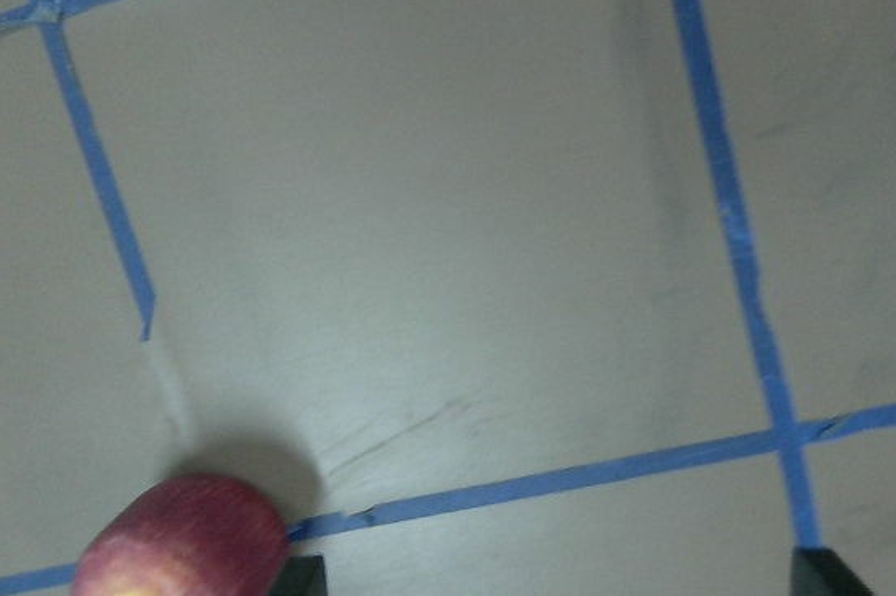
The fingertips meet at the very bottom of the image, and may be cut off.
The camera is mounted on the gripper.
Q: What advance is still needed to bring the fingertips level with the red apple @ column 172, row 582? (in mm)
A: 114 mm
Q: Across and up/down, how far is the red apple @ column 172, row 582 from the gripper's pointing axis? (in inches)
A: Left: 5.2 in and down: 2.3 in
